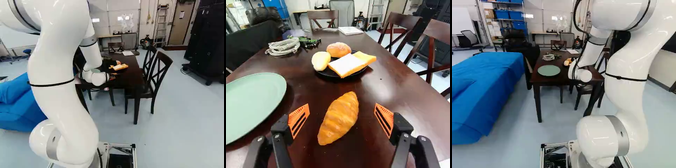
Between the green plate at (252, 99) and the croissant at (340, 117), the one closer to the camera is the croissant.
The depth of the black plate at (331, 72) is 32.7 cm.
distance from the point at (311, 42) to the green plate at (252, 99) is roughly 48.4 cm
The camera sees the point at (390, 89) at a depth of 27.6 cm.
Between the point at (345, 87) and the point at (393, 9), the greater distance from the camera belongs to the point at (393, 9).
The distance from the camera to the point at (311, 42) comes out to 57.2 cm.
